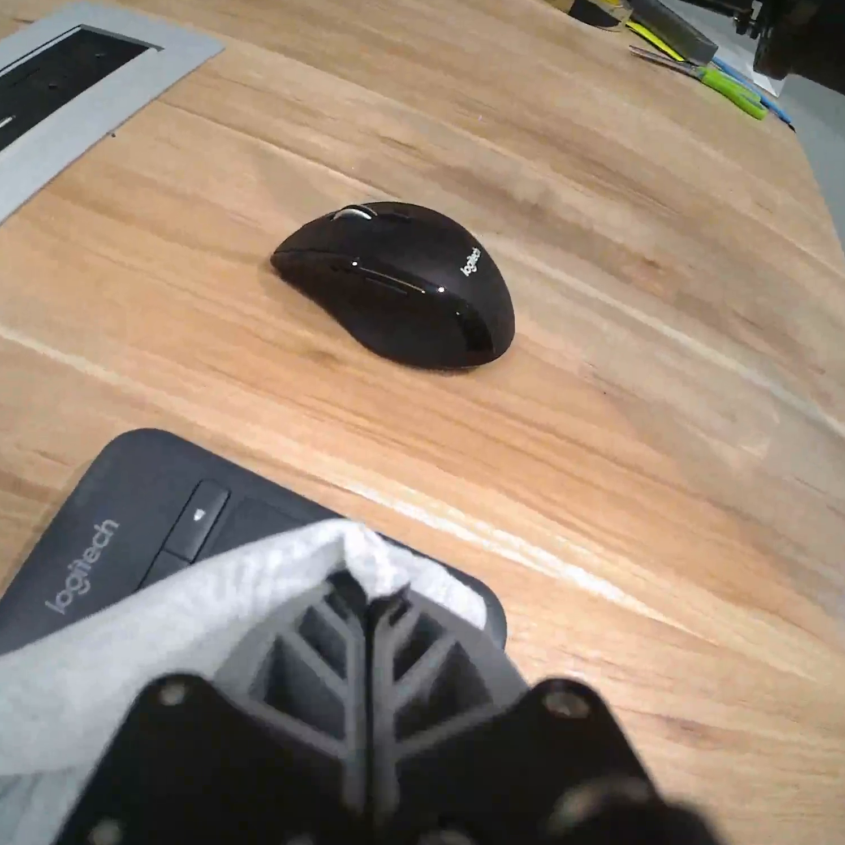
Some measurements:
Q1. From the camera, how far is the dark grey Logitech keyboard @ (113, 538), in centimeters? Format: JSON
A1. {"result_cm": 14.9}

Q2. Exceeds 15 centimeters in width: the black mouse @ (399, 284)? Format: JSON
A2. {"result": false}

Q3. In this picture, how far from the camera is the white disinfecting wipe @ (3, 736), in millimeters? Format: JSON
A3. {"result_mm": 113}

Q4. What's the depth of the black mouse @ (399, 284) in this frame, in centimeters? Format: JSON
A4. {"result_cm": 20.6}

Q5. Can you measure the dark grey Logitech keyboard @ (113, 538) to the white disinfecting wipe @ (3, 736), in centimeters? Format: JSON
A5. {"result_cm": 5.6}

